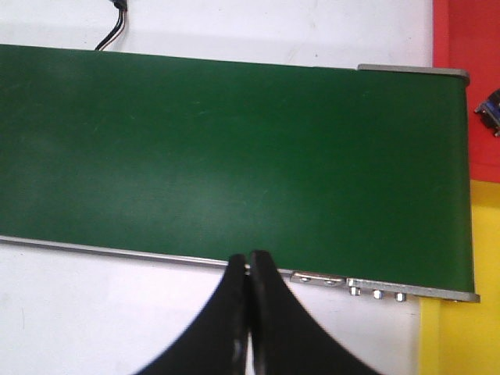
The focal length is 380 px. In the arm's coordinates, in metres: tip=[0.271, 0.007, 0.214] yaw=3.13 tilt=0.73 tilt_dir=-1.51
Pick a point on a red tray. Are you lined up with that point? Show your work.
Red tray: pixel (466, 23)
Where the gripper would land if lowered vertically: (271, 305)
Offset right in the picture ≈ 0.195 m
Offset up in the picture ≈ 0.256 m
Picture right, in the arm's axes = (cos(yaw), sin(yaw)) = (cos(3.13), sin(3.13)) = (-1.000, 0.012)
Picture up, in the arm's axes = (-sin(yaw), cos(yaw)) = (-0.012, -1.000)
Move = offset right · picture right + offset up · picture up = 0.195 · (-1.000, 0.012) + 0.256 · (-0.012, -1.000) = (-0.198, -0.254) m
New position = tip + move = (0.271, 0.007) + (-0.198, -0.254) = (0.073, -0.247) m
Distance to move = √((-0.198)² + (-0.254)²) = 0.322 m
Lined up (within 0.02 m)? 0.322 ≥ 0.02, so no
